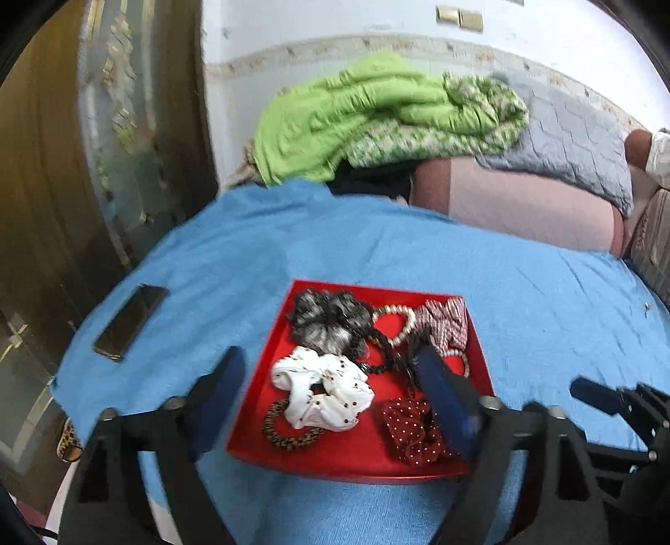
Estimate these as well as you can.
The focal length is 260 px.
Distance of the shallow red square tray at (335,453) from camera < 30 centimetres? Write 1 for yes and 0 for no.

1

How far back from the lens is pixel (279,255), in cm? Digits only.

44.4

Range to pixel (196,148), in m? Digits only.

0.877

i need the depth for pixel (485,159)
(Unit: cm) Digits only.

54.6

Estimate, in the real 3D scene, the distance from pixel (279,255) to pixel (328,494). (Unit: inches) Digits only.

14.6

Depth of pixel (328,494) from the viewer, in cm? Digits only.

15.9

